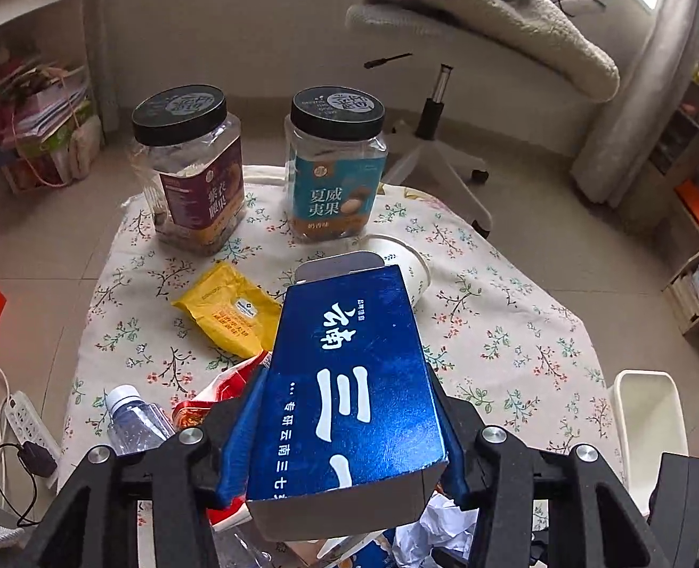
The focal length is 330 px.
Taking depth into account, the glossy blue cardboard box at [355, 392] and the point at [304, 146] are 253 millimeters apart.
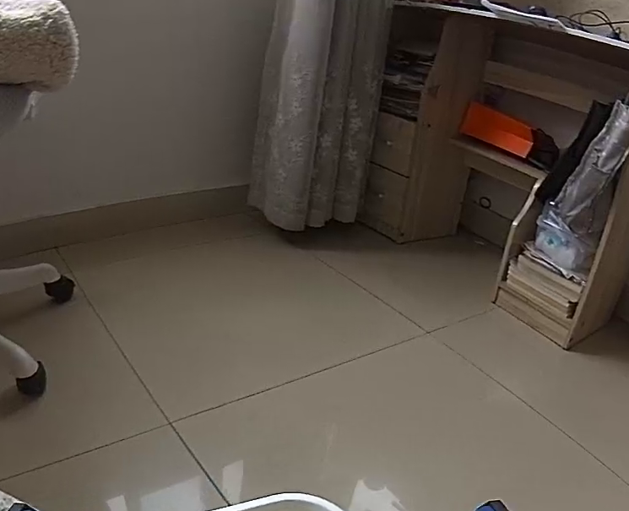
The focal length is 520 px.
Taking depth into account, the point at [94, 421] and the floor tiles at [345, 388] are 434 millimeters apart.
